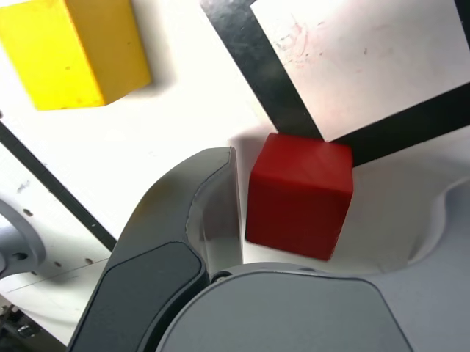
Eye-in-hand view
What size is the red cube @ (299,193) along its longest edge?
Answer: around 5.4 cm
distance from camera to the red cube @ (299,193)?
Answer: 10.7 cm or so.
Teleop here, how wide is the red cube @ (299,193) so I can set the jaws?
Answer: I'd put it at 3.8 cm.
